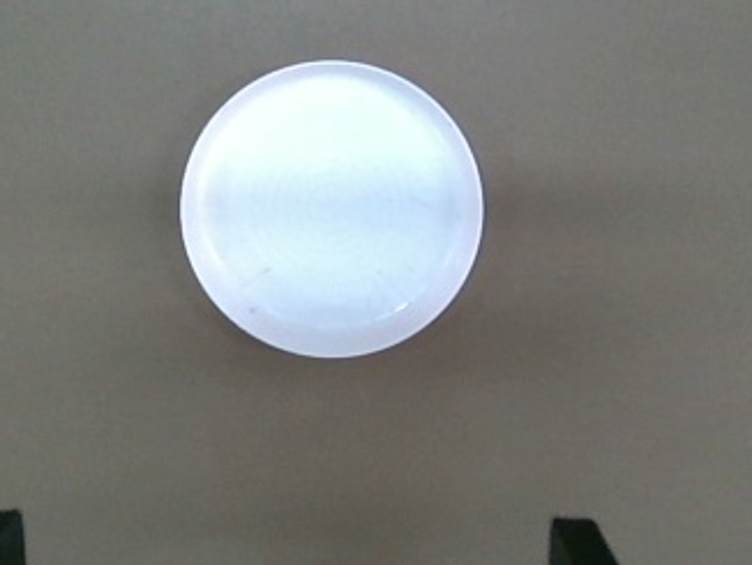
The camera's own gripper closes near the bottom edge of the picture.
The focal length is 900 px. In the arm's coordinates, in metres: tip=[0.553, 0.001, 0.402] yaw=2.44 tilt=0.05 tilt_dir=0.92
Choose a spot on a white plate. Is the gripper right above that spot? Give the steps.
White plate: pixel (331, 199)
Spot straight below the gripper: (329, 206)
Error right in the image ≈ 0.001 m
Error up in the image ≈ 0.003 m
Image right, in the arm's axes = (cos(yaw), sin(yaw)) = (cos(2.44), sin(2.44)) = (-0.764, 0.645)
Image up, in the arm's axes = (-sin(yaw), cos(yaw)) = (-0.645, -0.764)
Move = error right · image right + error up · image up = 0.001 · (-0.764, 0.645) + 0.003 · (-0.645, -0.764) = (-0.003, -0.002) m
Goal = tip + move = (0.553, 0.001) + (-0.003, -0.002) = (0.550, -0.001) m
Length of the move = √((-0.003)² + (-0.002)²) = 0.004 m
Lined up (within 0.02 m)? 0.004 < 0.02, so yes
